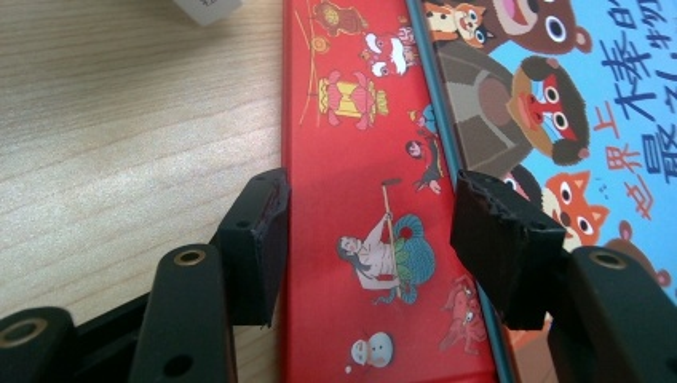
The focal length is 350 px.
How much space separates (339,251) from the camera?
0.341ft

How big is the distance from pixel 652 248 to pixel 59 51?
215mm

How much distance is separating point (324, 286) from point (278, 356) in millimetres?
25

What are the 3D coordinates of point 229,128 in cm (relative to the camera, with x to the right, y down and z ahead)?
(-3.5, -2.0, 11.1)

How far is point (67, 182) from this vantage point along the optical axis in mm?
93

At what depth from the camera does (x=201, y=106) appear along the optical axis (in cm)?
10.9

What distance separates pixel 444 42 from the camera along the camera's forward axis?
0.426ft

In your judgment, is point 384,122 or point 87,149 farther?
point 384,122

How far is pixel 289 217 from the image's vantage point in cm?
10.1

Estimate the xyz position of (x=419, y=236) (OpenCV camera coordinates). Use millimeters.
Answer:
(26, 15, 114)

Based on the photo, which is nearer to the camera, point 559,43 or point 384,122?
point 384,122

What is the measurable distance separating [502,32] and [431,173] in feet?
0.23

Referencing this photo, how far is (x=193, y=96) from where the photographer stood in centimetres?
10.9

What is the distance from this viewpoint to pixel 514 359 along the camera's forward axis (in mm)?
99

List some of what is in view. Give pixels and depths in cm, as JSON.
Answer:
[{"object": "red book", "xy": [360, 160], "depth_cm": 11.2}]

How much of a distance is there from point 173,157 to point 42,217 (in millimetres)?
36

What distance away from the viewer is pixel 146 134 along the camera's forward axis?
102mm

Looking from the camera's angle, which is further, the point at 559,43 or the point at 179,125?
the point at 559,43
